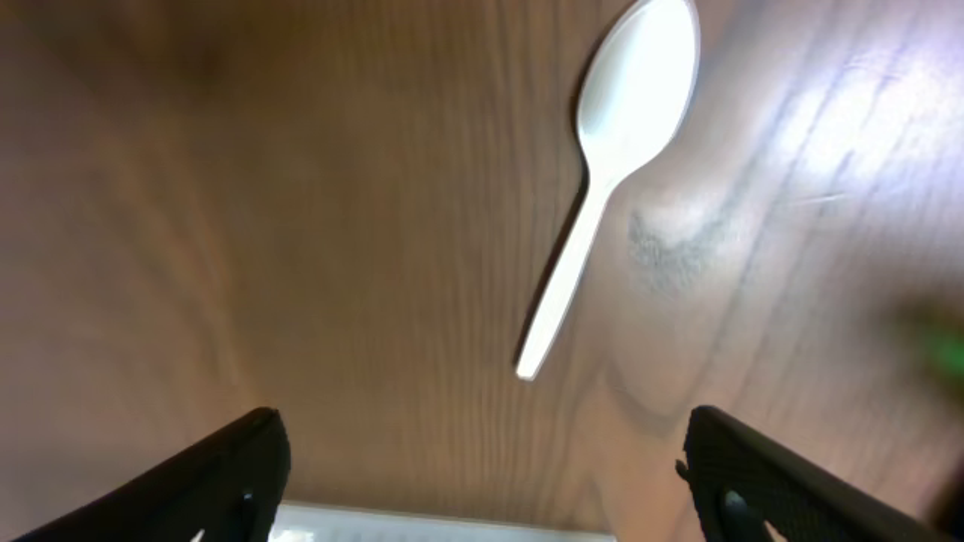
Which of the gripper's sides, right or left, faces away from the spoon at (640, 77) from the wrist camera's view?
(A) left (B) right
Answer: A
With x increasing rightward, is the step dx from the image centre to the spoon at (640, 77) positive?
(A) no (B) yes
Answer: B
